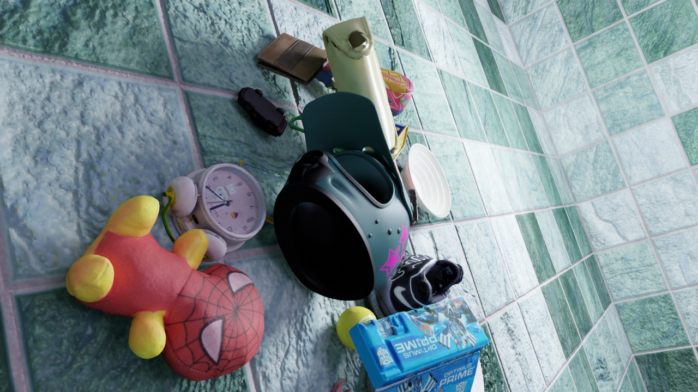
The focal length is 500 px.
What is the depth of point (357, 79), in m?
0.797
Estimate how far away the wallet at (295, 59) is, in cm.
88.3
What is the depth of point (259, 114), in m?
0.772
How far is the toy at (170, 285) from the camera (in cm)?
53.0
